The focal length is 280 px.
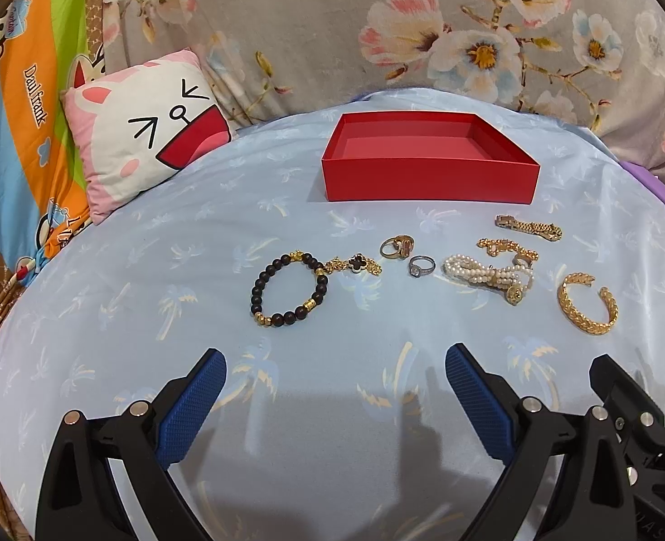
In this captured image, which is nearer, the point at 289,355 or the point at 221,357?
the point at 221,357

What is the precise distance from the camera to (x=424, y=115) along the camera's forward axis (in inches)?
16.25

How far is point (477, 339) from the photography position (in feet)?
0.496

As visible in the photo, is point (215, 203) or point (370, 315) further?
point (215, 203)

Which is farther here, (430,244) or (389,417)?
(430,244)

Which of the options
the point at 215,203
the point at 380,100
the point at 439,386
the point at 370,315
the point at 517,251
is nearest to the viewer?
the point at 439,386

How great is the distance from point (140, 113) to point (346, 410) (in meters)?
0.585

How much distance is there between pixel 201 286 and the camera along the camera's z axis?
0.217m

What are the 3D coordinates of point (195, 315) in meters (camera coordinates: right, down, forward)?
(-0.105, 0.034, 0.194)

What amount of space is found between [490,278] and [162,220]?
38.2 centimetres

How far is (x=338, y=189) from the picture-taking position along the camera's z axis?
0.935 feet

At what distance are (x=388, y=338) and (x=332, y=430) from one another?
0.211ft

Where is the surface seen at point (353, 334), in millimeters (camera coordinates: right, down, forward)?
(13, 39, 168)

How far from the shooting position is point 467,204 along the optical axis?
0.268 metres

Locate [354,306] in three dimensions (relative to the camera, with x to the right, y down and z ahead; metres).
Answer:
(0.015, 0.024, 0.185)

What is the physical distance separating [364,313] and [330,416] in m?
0.072

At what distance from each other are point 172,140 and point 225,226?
0.317 m

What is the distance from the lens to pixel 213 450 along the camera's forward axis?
0.118 meters

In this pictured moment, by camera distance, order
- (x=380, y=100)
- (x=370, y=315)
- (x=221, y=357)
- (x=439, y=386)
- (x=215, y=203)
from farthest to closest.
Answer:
(x=380, y=100) → (x=215, y=203) → (x=370, y=315) → (x=439, y=386) → (x=221, y=357)

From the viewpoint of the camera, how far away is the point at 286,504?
0.096 meters

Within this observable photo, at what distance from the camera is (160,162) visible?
42.9cm

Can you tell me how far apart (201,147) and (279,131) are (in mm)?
165

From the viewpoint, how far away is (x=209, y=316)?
0.192 meters
